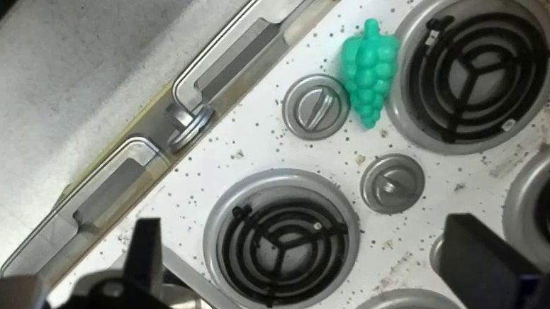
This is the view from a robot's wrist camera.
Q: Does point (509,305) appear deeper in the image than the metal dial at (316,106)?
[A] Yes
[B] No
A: B
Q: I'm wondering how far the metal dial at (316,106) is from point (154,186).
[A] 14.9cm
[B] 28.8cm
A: A
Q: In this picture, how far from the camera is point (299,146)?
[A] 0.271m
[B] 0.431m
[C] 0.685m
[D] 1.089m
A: B
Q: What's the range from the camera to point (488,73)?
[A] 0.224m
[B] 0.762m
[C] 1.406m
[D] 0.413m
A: D
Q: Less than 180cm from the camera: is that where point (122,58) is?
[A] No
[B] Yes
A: B
